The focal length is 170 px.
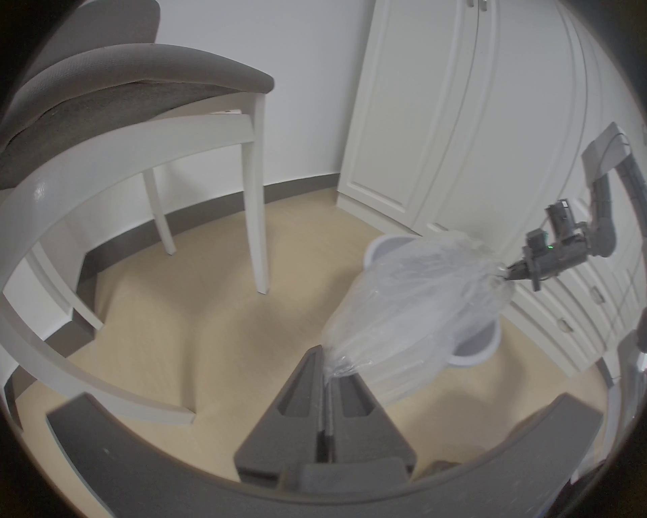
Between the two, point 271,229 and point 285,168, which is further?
point 285,168

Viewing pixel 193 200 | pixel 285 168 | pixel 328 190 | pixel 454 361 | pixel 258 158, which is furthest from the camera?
pixel 328 190

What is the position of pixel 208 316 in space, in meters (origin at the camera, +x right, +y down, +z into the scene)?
(-0.274, 0.139, 0.359)

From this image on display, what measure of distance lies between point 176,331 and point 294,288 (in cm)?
31.9

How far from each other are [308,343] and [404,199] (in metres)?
0.607

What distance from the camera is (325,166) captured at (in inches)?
37.06

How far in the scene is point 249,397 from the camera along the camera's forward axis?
0.258 meters

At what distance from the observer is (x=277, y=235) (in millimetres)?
633

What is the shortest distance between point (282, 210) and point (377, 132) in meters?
0.525

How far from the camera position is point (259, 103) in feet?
0.575

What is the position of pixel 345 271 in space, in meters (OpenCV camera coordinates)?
(0.072, 0.042, 0.550)

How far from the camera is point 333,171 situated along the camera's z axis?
3.349ft

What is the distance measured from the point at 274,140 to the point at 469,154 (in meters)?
0.731

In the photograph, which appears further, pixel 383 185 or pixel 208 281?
pixel 383 185

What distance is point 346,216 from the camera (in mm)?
834

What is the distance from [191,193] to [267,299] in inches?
19.11

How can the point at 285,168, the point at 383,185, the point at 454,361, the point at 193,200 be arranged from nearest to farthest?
the point at 454,361 < the point at 193,200 < the point at 383,185 < the point at 285,168

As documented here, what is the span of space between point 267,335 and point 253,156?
350 millimetres

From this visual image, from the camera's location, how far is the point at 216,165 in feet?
1.734

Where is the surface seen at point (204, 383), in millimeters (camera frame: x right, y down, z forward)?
(-232, 245, 253)

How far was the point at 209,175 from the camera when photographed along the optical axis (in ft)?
1.735

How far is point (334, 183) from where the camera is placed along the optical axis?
1.081 metres

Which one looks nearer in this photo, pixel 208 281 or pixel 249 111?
pixel 249 111
